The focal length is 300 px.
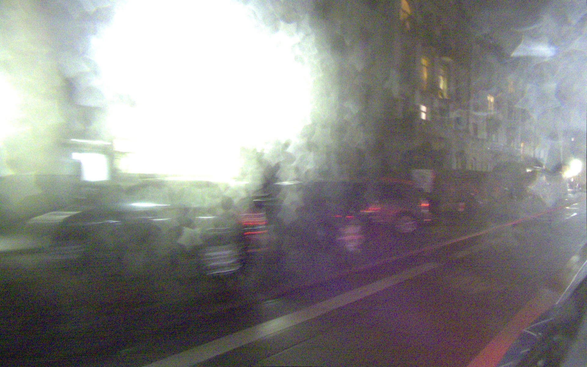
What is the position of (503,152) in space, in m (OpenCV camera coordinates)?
(24.54, -3.02, 34.83)

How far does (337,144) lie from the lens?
18.0 m

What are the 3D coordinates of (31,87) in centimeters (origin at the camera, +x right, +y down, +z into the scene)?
(-834, -287, 981)

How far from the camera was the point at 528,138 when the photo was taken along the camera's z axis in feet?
145

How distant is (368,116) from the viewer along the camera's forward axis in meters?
19.8

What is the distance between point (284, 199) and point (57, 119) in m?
10.2

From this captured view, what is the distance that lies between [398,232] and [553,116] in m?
69.8

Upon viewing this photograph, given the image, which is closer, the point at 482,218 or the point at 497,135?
the point at 482,218

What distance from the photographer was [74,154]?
12823 mm

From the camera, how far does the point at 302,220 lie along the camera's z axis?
21.6 ft

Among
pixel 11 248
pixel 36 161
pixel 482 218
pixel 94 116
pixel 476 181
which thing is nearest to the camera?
pixel 11 248

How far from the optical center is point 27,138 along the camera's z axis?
9.64 meters

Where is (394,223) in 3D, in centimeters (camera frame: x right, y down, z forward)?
(299, 118, 865)

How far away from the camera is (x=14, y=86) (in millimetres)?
8942

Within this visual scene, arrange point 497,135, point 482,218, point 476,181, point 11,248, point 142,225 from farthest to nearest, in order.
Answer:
point 497,135 > point 476,181 > point 482,218 > point 11,248 > point 142,225

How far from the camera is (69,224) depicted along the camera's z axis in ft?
15.7

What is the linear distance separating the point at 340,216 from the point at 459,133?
22545 millimetres

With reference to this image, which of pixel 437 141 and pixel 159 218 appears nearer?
pixel 159 218

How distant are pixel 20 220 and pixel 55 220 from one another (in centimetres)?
575

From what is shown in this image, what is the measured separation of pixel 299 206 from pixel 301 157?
45.9 feet

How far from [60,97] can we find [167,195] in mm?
10292

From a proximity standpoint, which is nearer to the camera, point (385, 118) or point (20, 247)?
point (20, 247)

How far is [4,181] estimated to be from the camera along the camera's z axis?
8.63m
